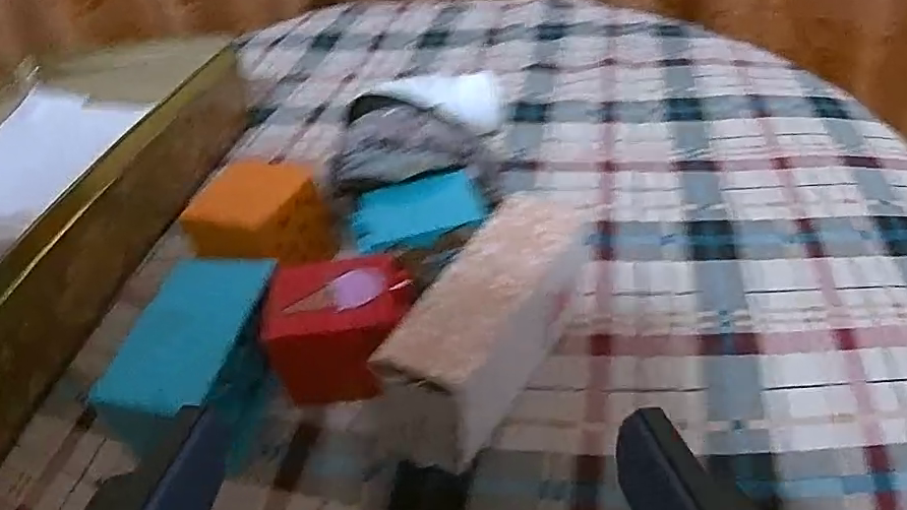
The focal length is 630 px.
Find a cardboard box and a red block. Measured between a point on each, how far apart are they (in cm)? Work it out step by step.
Cardboard box: pixel (459, 362), depth ≈ 14.1 cm
Red block: pixel (335, 311), depth ≈ 17.7 cm
Difference across the image ≈ 3.4 cm
Depth difference = 17.7 - 14.1 = 3.6 cm
Straight-line distance = √(difference across the image² + depth difference²) = √(3.4² + 3.6²) = 5.0 cm
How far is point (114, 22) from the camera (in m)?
0.68
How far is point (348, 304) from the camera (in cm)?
17.8
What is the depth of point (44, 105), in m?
0.39
